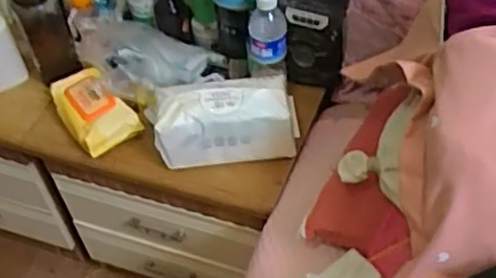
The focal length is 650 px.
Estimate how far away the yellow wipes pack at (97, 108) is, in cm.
114.5
